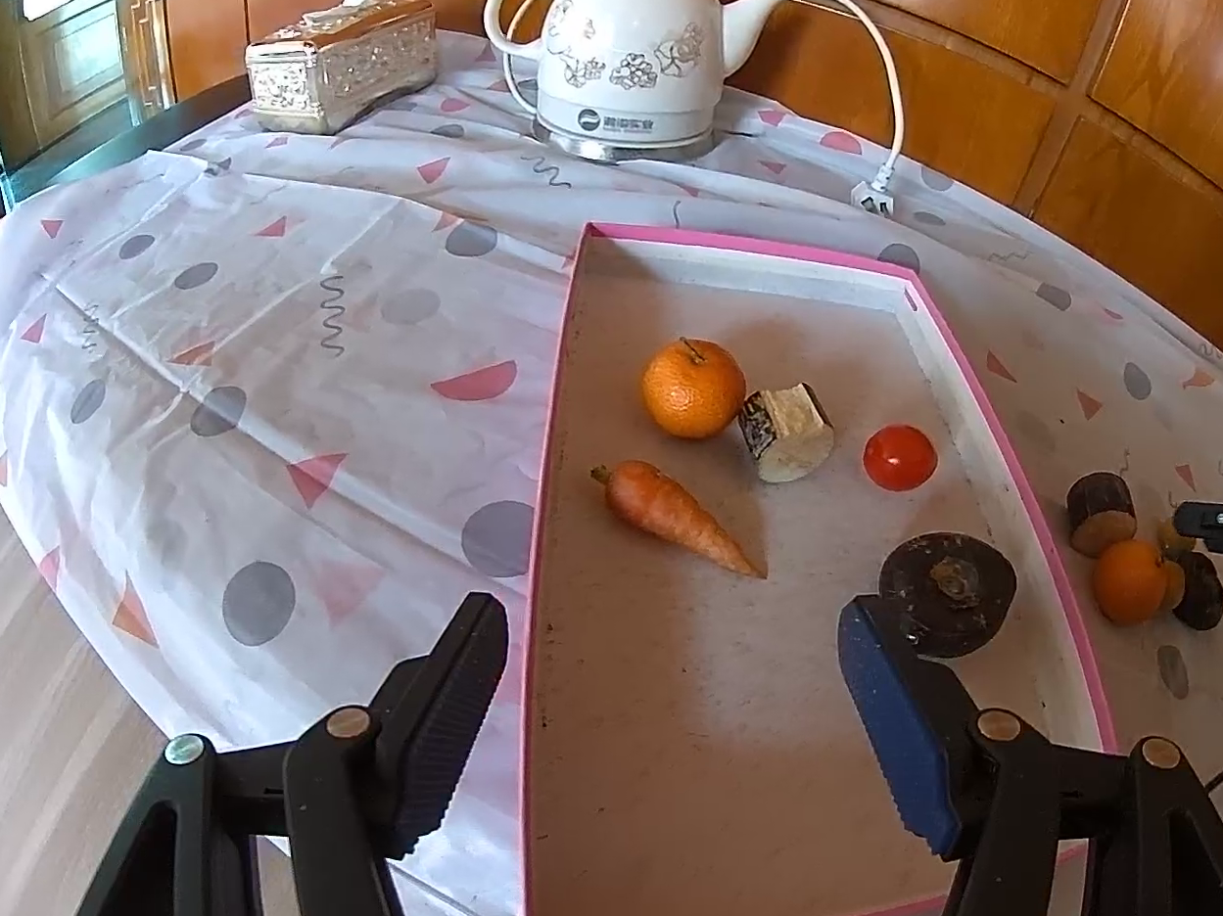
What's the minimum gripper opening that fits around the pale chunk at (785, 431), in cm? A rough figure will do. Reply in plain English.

Side to side, the width of the pale chunk at (785, 431) is about 3cm.

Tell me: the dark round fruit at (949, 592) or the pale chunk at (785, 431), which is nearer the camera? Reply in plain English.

When the dark round fruit at (949, 592) and the pale chunk at (785, 431) are compared by distance to the camera, the closer is the dark round fruit.

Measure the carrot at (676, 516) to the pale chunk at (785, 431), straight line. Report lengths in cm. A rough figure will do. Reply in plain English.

A string stretched from the carrot at (676, 516) to the pale chunk at (785, 431) would measure 5cm.

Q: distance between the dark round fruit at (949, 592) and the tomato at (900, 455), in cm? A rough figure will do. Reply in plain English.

distance from the dark round fruit at (949, 592) to the tomato at (900, 455) is roughly 6cm

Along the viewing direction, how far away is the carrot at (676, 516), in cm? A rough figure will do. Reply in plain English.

The camera sees the carrot at (676, 516) at a depth of 20cm.

